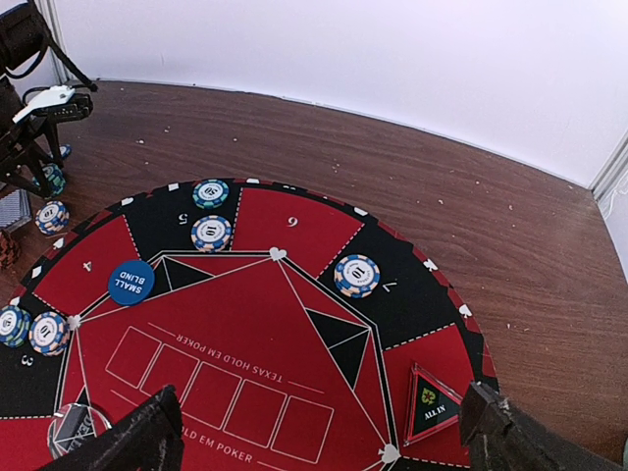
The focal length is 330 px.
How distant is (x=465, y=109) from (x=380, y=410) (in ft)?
1.529

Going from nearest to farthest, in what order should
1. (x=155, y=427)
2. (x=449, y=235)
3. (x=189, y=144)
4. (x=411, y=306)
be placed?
(x=155, y=427)
(x=411, y=306)
(x=449, y=235)
(x=189, y=144)

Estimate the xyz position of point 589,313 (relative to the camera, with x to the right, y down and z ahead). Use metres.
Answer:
(0.329, 0.098, 0.304)

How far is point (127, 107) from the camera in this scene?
47.2 cm

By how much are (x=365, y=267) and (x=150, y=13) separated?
576 millimetres

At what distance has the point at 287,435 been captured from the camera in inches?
8.36

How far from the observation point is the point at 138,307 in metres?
0.261

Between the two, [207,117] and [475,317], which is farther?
[207,117]

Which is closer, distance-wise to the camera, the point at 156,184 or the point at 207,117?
the point at 156,184

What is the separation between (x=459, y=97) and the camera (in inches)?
18.65

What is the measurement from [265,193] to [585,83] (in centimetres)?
52.9

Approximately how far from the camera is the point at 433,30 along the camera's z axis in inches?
16.08

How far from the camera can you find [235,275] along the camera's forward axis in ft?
0.970

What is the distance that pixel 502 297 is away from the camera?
31.0 centimetres

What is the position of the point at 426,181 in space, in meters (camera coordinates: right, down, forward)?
(0.140, -0.068, 0.416)

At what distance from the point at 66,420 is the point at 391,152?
18.77 inches

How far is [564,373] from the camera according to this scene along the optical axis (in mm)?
255

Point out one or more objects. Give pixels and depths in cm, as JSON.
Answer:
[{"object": "blue button", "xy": [131, 282], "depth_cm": 27.2}, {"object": "red-and-black mat", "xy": [245, 325], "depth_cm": 26.6}, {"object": "triangle", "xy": [432, 402], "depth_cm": 23.2}]
